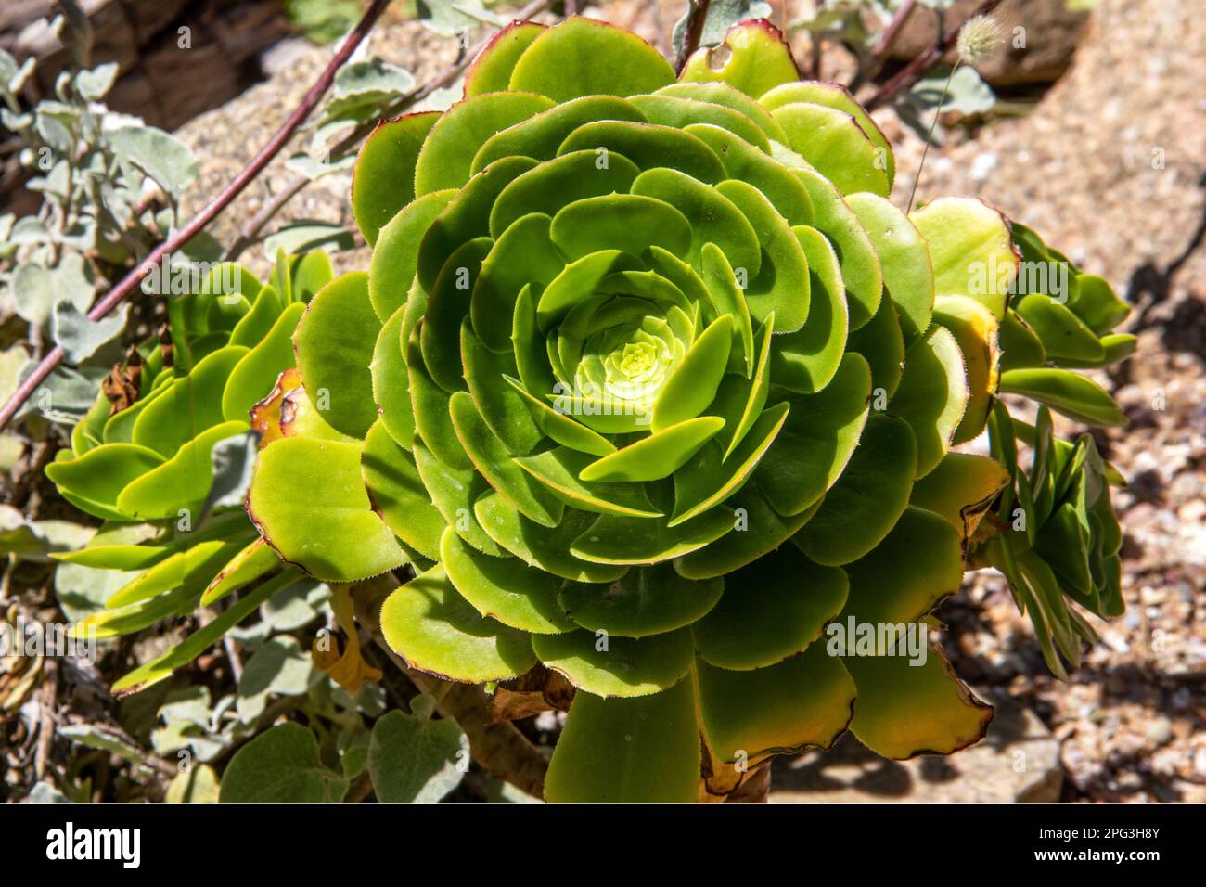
The aeonium rosette at pixel column 680, row 417 appears at a camera distance of 45.0 centimeters.
The real width of the aeonium rosette at pixel column 680, row 417 is roughly 23.8 centimeters.
As the crow flies, the aeonium rosette at pixel column 680, row 417 to the rock at pixel column 932, row 778 is 30.1 centimeters.
The camera is separated from the rock at pixel column 932, row 778 by 68.6 centimeters.
